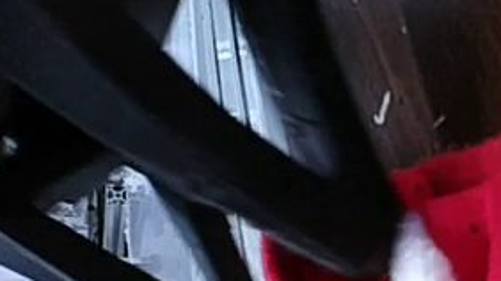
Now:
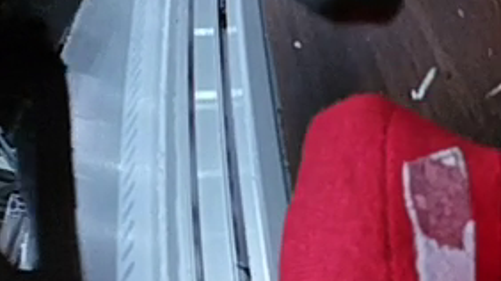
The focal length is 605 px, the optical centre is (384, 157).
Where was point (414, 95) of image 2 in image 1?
[376, 120]
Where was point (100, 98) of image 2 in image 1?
hidden
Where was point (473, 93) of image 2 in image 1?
[421, 121]
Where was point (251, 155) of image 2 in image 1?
hidden
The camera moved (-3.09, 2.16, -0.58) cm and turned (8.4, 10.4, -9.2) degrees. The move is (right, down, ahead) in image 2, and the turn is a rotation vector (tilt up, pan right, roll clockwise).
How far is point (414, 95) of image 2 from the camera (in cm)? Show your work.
Match in image 1: (376, 120)
Lens distortion: small
With the camera's turn undone = (376, 120) rotated by (-8.4, -10.4, 9.2) degrees = (264, 199)
Shift in x = 264 - 414 = -150 px
Pixels from centre = 264 - 384 = -120 px
Depth = (focal length × move right - pixels from centre × move ahead) / shift = (605 × (-3.09) - (-120) × (-0.58)) / (-150) = (-1869.45 - 69.6) / (-150) = -1939.05 / (-150) = 12.9 cm
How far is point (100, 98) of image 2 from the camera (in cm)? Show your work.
Match in image 1: hidden, so can't triangulate
Estimated depth ≈ 38.9 cm
